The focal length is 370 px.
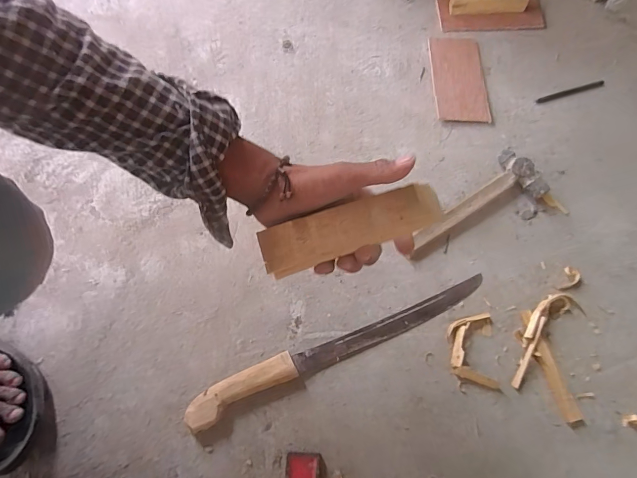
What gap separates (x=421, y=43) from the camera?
2.412 ft

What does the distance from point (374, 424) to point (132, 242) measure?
0.443 m

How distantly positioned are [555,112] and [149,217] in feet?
2.380

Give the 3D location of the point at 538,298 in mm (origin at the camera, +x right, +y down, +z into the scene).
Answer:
(319, 86, 543)

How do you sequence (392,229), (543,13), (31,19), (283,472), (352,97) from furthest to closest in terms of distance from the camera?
(543,13), (352,97), (283,472), (392,229), (31,19)

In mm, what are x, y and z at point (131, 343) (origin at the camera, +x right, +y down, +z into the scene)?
(-264, 147, 528)

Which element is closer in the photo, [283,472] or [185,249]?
[283,472]

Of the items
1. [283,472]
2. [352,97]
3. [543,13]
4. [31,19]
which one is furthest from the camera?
[543,13]

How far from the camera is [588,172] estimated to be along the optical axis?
63.4 cm

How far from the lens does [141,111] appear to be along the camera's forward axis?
26.2 cm

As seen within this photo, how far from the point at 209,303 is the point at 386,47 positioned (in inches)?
22.88

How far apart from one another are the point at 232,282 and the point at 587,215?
0.569m

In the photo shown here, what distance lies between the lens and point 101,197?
0.613 m

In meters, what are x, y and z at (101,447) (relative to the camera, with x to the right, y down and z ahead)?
(-0.279, 0.267, 0.480)

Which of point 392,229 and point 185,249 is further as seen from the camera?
point 185,249

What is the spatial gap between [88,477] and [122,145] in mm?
440

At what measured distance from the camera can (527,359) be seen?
0.508m

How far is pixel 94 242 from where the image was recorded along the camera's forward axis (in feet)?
1.909

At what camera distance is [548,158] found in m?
0.639

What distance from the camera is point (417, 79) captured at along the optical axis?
70.1 cm

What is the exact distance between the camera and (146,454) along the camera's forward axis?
0.477 m

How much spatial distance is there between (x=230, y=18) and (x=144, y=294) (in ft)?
1.867
